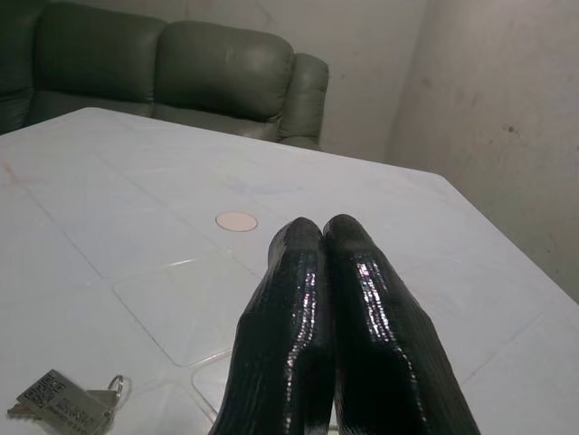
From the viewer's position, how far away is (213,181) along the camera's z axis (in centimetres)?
51.1

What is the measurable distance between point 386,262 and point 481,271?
398mm

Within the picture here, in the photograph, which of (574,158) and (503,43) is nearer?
(574,158)

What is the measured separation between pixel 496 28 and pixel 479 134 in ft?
0.90

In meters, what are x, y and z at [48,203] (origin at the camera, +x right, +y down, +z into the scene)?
(-0.250, -0.011, 0.378)

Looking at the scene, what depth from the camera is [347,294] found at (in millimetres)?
68

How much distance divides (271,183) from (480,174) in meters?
0.57

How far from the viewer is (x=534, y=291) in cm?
39.4

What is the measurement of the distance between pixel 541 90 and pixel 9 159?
0.94 metres

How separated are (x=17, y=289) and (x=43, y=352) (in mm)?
70

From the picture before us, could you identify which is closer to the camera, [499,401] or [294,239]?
[294,239]

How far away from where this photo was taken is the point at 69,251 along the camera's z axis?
0.31 metres

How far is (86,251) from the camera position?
1.045 feet

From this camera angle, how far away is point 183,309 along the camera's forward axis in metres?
0.28

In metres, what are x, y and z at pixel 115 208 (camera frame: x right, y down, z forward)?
(-0.188, -0.005, 0.393)

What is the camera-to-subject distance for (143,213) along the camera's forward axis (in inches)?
15.59

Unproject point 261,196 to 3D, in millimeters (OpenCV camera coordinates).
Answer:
(-38, -23, 493)

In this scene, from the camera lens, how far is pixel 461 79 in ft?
3.38

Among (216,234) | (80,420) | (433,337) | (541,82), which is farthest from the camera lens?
(541,82)

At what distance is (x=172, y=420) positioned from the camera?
19.9cm

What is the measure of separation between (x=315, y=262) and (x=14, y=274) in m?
0.30

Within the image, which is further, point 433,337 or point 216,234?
point 216,234

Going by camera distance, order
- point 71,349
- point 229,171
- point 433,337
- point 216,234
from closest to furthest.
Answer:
point 433,337 → point 71,349 → point 216,234 → point 229,171
